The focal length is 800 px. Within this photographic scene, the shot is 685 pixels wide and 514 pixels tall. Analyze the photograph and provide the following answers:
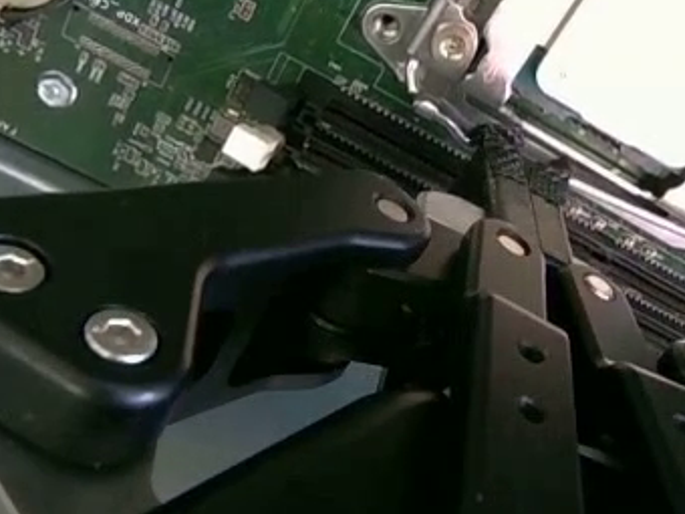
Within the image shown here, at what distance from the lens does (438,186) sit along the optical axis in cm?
16.9

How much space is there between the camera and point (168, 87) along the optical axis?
0.554ft

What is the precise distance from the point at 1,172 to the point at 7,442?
0.377ft

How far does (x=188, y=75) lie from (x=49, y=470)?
0.358 ft

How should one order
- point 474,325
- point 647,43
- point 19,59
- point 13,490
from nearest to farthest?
point 13,490, point 474,325, point 647,43, point 19,59

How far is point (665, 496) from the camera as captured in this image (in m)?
0.077

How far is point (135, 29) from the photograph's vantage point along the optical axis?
0.163 metres

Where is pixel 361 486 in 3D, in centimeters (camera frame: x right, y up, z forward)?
(0.2, -2.1, 7.4)

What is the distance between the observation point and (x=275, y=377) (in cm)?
10.8

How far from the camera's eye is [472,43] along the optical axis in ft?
0.487

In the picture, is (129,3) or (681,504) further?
(129,3)

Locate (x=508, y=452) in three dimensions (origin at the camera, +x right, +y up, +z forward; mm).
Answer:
(15, -18, 73)

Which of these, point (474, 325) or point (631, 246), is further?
point (631, 246)

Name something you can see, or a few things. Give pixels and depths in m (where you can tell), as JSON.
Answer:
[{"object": "cpu cover", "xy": [466, 25], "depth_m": 0.148}, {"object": "thin wire lever", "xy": [619, 202]}]

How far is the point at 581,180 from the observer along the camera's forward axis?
0.165 metres

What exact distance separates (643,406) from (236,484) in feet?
0.157

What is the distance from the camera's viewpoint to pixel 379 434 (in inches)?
3.17

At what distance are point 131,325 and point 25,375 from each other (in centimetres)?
1.0
